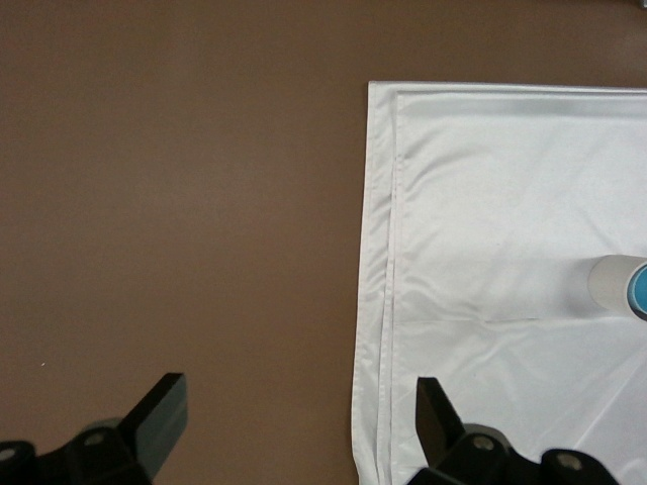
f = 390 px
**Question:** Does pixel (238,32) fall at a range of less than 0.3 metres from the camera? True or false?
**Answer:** false

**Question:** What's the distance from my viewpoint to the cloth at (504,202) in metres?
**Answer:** 0.606

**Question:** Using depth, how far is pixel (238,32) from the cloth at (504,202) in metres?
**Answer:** 0.487

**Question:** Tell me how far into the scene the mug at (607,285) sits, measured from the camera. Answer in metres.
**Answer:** 0.569

